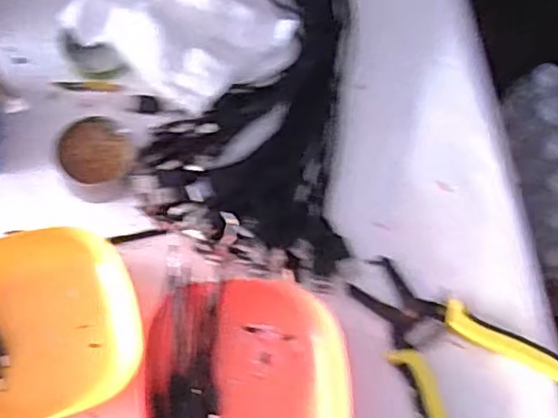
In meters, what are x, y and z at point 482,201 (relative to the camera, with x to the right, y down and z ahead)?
(0.153, -0.001, 0.520)

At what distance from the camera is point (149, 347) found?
39.3 centimetres

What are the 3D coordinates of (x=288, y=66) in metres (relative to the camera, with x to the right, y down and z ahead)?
(0.002, -0.119, 0.554)

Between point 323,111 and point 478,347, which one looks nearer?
point 478,347

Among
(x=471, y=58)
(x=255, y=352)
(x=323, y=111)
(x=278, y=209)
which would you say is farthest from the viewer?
(x=471, y=58)

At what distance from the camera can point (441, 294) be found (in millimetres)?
477

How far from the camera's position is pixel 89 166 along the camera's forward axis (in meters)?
0.47

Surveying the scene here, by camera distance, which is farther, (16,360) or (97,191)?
(97,191)

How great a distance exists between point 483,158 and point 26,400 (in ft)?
1.33

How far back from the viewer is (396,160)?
526 mm

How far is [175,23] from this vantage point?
1.764 feet

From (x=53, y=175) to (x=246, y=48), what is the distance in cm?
20.3

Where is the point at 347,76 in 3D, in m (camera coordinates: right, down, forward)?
(0.052, -0.109, 0.564)

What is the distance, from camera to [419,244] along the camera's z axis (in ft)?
1.63

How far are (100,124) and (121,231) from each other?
88 millimetres

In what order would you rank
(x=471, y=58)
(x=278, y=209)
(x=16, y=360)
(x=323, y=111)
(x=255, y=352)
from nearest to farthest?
1. (x=16, y=360)
2. (x=255, y=352)
3. (x=278, y=209)
4. (x=323, y=111)
5. (x=471, y=58)

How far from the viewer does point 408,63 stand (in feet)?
1.90

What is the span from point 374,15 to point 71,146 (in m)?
0.31

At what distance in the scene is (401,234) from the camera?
49.8 centimetres

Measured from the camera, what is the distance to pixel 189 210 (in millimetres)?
447

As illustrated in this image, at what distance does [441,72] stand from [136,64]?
26.2cm

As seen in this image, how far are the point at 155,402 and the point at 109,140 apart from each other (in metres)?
0.21

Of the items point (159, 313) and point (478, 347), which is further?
point (478, 347)
